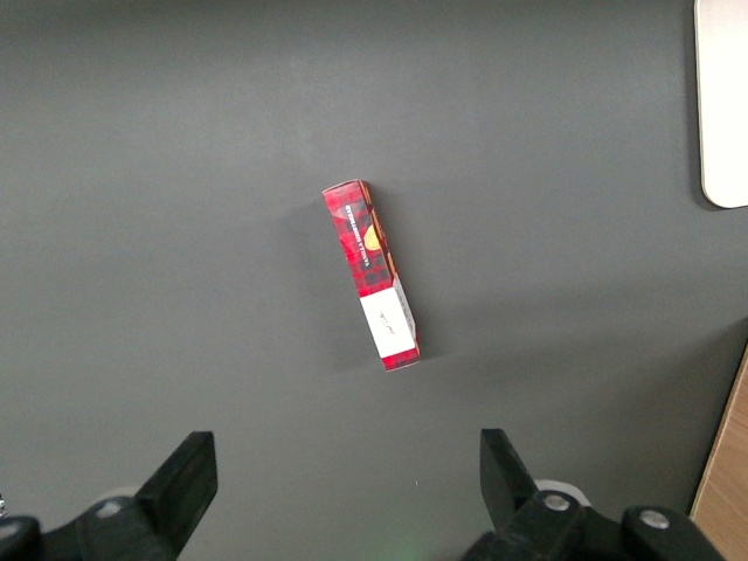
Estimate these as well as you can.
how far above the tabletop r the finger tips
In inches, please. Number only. 17.4
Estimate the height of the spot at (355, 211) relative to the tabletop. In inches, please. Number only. 4.0
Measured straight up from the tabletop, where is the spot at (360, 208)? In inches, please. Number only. 4.0
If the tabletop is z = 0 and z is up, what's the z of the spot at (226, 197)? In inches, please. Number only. 0.0
